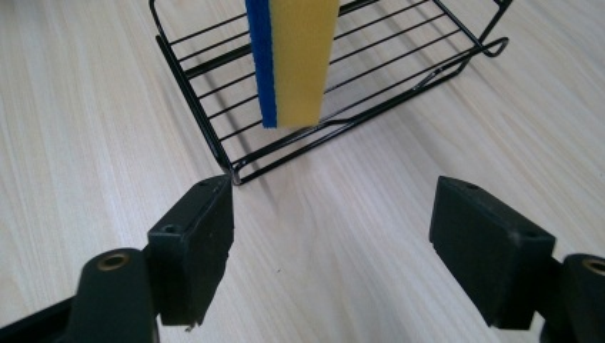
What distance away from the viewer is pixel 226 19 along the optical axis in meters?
0.276

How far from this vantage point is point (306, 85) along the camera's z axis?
16.0 cm

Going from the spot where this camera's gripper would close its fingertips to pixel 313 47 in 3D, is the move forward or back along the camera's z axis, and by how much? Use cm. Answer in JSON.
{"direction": "forward", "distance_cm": 2.8}

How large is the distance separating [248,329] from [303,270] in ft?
0.152

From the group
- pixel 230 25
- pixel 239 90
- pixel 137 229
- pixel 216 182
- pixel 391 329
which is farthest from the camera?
pixel 230 25

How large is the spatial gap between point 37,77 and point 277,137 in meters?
0.209

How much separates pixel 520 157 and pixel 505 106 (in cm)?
4.4

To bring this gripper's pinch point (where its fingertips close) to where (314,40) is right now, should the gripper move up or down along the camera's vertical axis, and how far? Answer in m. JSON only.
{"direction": "up", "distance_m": 0.064}

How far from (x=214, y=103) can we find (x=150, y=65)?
0.070 m

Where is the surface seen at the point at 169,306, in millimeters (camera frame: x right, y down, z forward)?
(-30, 31, 70)

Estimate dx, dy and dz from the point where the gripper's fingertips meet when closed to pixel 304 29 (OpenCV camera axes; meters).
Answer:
(-0.008, -0.067, 0.020)

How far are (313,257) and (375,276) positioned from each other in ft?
0.133

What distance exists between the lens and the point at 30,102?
0.246 meters

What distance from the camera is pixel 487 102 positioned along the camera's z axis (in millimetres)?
241

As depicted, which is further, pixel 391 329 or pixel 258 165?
pixel 258 165

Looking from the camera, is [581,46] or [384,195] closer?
[384,195]

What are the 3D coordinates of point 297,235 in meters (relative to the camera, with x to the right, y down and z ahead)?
(-0.003, 0.042, 0.203)

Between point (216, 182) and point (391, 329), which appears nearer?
point (216, 182)

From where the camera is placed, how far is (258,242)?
202mm

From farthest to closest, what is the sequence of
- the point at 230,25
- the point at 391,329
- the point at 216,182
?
1. the point at 230,25
2. the point at 391,329
3. the point at 216,182

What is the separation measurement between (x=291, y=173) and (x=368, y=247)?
0.072 m

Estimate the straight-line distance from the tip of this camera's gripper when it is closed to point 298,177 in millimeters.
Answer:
106

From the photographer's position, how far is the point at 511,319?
7.1 centimetres

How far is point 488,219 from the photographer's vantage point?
74 millimetres

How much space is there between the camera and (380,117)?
0.774ft

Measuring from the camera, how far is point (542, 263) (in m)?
0.066

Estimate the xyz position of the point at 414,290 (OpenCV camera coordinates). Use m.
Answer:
(0.069, 0.074, 0.190)
